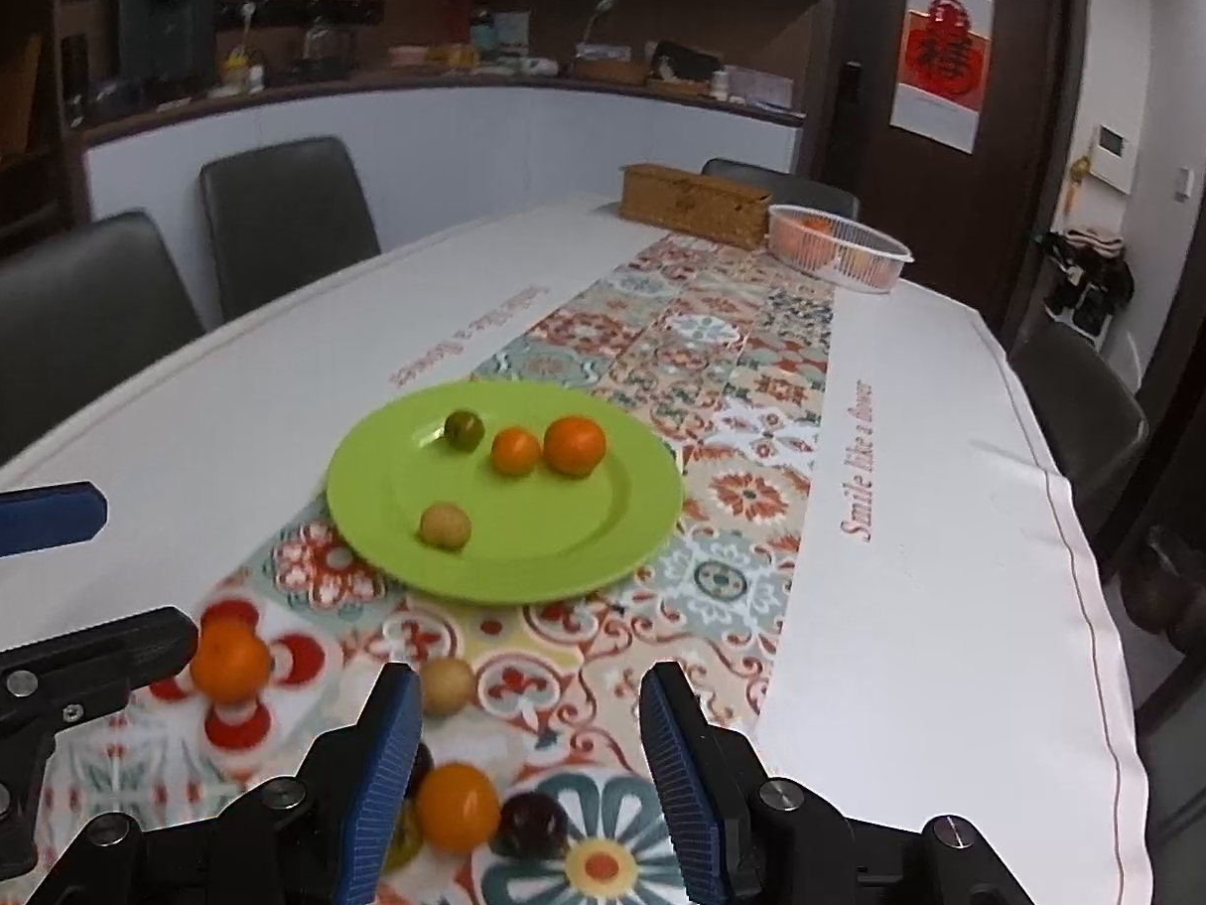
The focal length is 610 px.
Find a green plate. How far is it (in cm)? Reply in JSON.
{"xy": [552, 534], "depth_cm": 35.8}
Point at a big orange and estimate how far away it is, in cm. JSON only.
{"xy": [574, 441], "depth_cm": 38.4}
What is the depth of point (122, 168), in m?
0.747
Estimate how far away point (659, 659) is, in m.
0.300
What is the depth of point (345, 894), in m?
0.065
